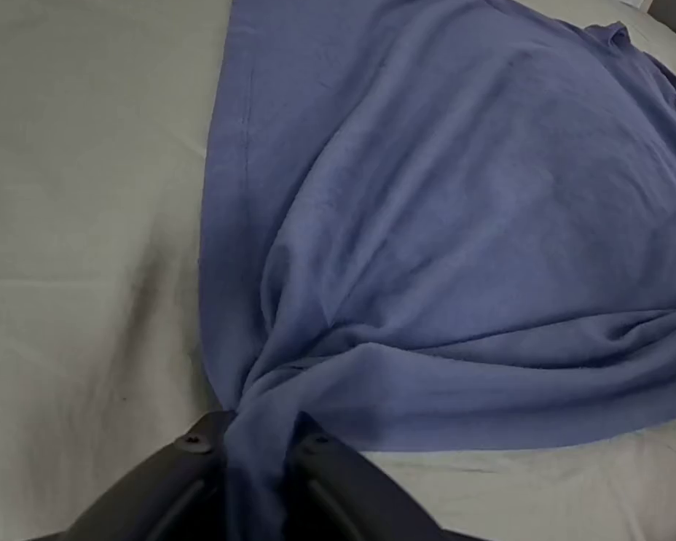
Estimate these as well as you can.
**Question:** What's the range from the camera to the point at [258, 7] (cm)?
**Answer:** 26.7

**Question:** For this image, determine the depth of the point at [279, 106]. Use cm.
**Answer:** 21.5

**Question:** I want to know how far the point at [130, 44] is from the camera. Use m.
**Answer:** 0.217

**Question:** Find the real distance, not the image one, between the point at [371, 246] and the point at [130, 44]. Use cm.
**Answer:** 20.2

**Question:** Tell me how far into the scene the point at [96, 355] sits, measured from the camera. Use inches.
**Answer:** 5.1

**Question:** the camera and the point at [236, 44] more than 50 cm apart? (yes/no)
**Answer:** No

